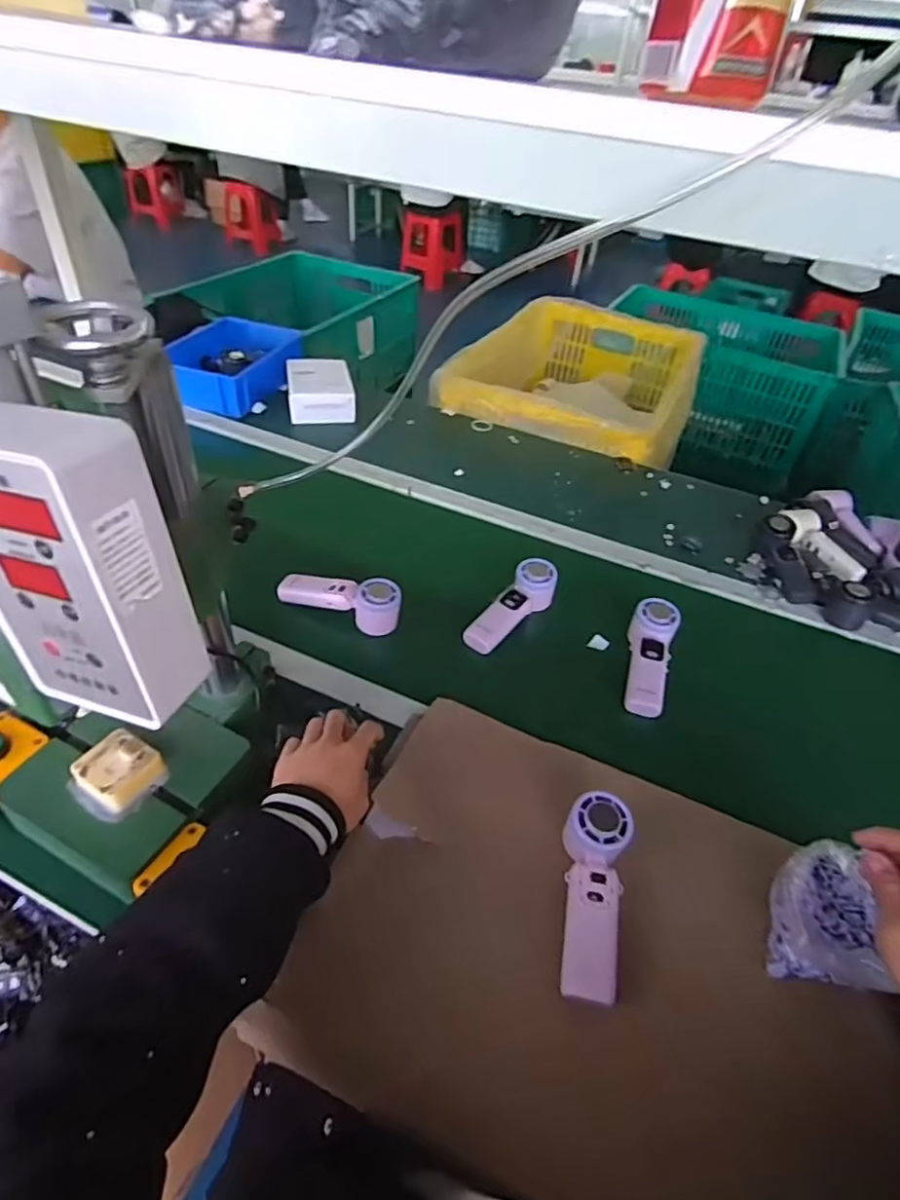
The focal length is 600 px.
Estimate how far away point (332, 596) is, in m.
0.775
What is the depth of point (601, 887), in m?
0.515
